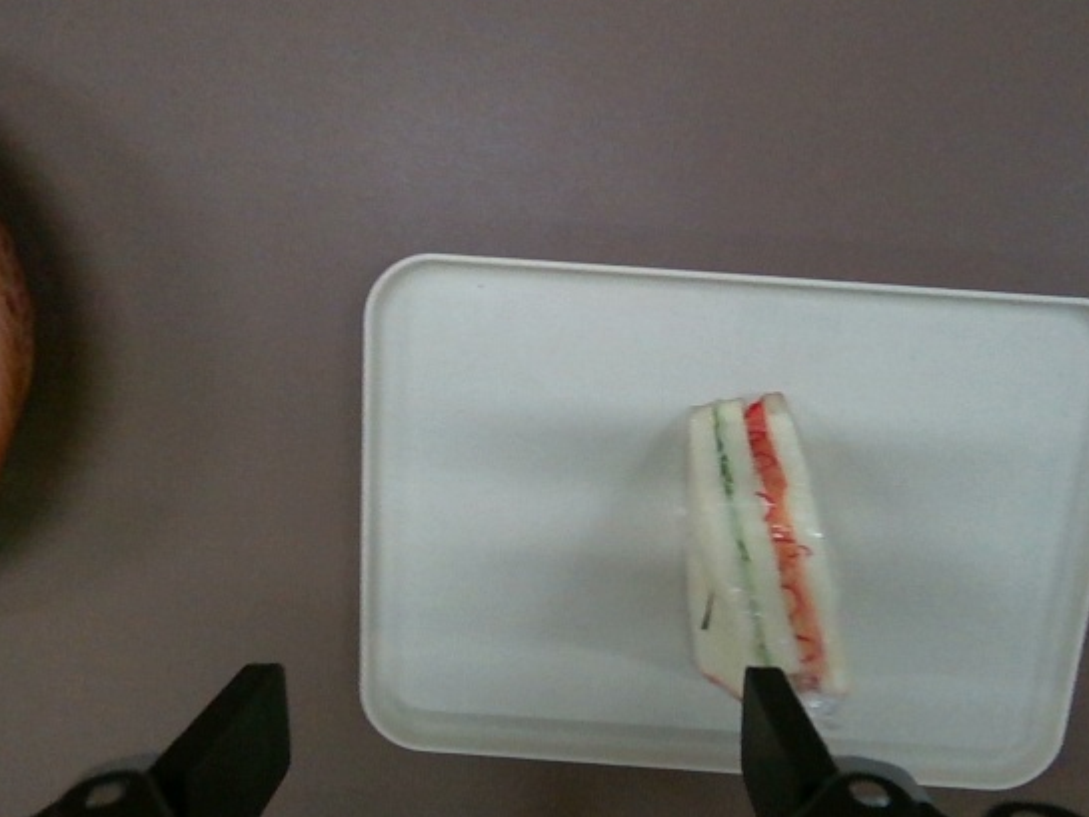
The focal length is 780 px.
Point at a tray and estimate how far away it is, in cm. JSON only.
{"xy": [516, 458], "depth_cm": 40.0}
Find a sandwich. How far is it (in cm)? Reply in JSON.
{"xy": [764, 548], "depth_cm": 33.9}
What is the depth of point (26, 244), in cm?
38.5
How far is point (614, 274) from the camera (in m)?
0.38
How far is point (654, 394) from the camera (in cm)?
39.2
